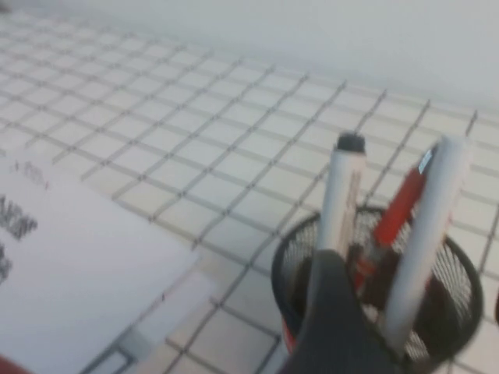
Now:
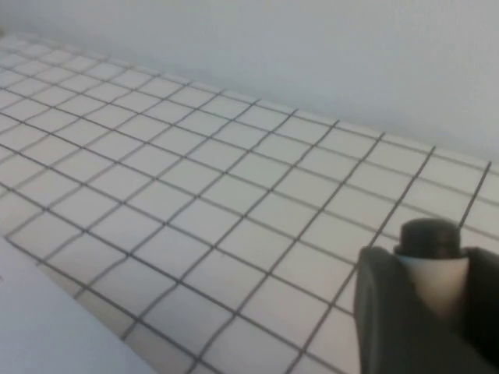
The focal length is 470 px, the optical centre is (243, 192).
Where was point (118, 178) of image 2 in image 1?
[128, 125]
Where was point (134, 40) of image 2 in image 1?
[133, 11]
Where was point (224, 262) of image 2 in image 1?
[217, 181]
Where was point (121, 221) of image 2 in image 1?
[134, 156]
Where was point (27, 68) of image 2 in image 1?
[38, 39]
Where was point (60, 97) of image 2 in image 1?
[71, 62]
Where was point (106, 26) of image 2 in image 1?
[107, 0]
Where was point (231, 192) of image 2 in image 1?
[222, 131]
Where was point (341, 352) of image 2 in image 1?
hidden
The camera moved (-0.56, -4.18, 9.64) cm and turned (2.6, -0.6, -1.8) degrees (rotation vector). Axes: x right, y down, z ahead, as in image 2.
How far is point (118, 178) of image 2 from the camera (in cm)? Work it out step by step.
Same point in image 1: (128, 125)
Lens distortion: small
With the camera's turn undone = (128, 125) rotated by (-2.6, 0.6, 1.8) degrees = (136, 143)
Parallax in y = 143 - 178 = -35 px
Pixels from centre = 143 - 192 = -49 px
Depth = (focal length * move down - pixels from centre * move ahead) / parallax = (470 * (-4.18) - (-49) * 9.64) / (-35) = (-1964.6 - (-472.36)) / (-35) = -1492.24 / (-35) = 42.6 cm
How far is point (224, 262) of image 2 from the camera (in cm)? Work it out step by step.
Same point in image 1: (217, 181)
Lens distortion: small
With the camera's turn undone = (217, 181) rotated by (-2.6, 0.6, 1.8) degrees = (222, 202)
Parallax in y = 202 - 262 = -60 px
Pixels from centre = 202 - 192 = 10 px
Depth = (focal length * move down - pixels from centre * move ahead) / parallax = (470 * (-4.18) - 10 * 9.64) / (-60) = (-1964.6 - 96.4) / (-60) = -2061 / (-60) = 34.4 cm
